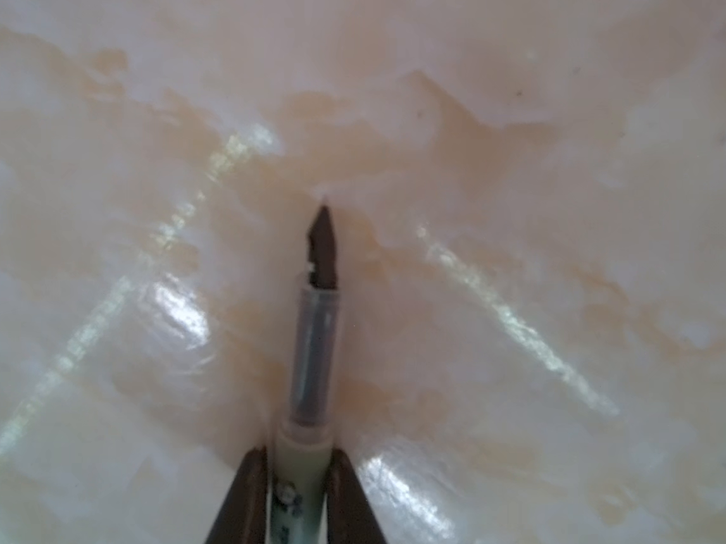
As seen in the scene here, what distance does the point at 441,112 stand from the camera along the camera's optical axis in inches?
3.17

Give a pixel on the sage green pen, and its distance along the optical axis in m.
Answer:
(312,348), 0.090 m

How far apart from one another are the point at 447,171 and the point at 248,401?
0.206 feet

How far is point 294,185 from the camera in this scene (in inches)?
3.22

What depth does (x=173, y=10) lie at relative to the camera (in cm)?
7.0

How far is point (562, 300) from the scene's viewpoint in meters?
0.095

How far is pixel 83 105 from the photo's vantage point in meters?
0.073

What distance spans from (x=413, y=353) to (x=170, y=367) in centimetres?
5.3

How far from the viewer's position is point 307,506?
3.60 inches

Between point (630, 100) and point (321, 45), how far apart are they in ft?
0.187

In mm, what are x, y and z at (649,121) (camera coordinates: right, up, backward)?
(51, 26, -85)

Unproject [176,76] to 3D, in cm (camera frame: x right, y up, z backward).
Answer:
(-3.5, 3.5, -7.3)

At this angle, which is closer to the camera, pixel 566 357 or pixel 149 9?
pixel 149 9

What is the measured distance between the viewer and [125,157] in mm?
77

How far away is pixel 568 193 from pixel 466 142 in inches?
0.86

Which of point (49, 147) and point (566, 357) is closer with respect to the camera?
point (49, 147)

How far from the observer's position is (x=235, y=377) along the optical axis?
0.094 meters
